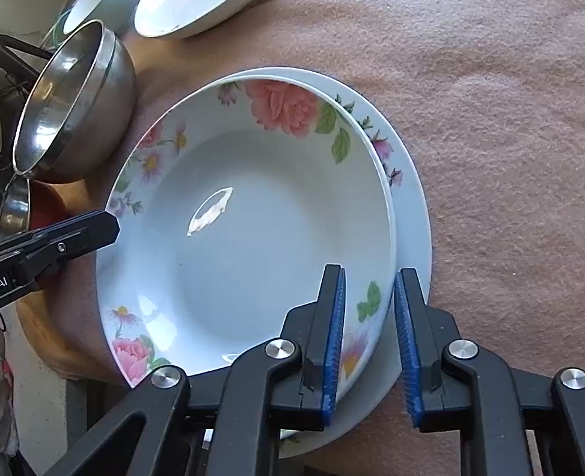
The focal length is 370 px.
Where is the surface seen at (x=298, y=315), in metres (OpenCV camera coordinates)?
(0.001, 0.021, 0.099)

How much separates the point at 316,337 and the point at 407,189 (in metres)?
0.08

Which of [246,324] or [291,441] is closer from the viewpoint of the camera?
[291,441]

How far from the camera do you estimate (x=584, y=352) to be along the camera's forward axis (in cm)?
11.7

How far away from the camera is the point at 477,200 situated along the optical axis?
0.15 m

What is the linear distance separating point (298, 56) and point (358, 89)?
0.05m

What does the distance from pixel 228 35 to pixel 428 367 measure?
26.5cm

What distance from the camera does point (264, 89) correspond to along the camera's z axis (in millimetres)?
170

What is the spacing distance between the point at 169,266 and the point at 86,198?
0.15 meters

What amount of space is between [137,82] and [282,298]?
0.814ft

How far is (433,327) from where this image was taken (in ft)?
0.29

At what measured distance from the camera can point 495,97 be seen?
0.507 feet

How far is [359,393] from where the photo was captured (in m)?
0.14

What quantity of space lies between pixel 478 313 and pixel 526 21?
161 mm

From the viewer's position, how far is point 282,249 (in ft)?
0.58

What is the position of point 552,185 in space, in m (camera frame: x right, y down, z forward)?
(0.115, -0.020, 0.135)

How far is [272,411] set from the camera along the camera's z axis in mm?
73

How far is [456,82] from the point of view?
166 mm

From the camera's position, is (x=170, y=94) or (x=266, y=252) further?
(x=170, y=94)

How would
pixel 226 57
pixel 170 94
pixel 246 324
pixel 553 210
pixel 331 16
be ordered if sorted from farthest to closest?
pixel 170 94
pixel 226 57
pixel 331 16
pixel 246 324
pixel 553 210

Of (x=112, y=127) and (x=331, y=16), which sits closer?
(x=331, y=16)

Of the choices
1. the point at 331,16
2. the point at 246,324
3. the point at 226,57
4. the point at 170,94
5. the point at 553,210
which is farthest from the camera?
the point at 170,94

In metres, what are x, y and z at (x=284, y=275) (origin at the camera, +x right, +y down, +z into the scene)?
(-0.004, 0.018, 0.175)
